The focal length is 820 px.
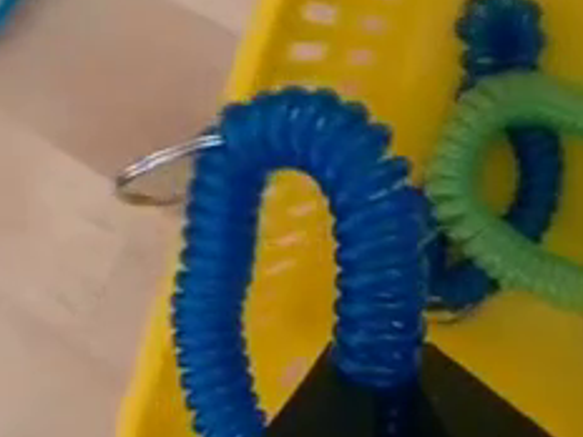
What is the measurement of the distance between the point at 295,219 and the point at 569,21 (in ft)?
0.23

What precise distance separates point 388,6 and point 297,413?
10.7 cm

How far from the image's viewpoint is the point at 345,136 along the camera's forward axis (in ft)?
0.30

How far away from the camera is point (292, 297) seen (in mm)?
185

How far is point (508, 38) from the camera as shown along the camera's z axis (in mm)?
160

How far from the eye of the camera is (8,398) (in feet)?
0.76

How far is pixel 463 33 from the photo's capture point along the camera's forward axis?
0.16 metres

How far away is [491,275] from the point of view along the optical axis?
0.16 metres

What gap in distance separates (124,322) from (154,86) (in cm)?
6.2

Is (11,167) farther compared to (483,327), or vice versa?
(11,167)

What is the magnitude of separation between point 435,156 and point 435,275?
0.03 m

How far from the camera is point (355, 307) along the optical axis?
0.298ft

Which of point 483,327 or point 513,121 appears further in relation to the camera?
point 483,327

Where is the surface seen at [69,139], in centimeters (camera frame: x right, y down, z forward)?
(-5.6, -2.0, 20.8)

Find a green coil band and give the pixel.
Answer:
[549, 192]

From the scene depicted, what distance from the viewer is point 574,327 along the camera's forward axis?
17.7 centimetres

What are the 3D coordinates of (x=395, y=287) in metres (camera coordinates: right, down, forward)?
(0.012, 0.008, 0.090)

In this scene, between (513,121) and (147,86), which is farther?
(147,86)
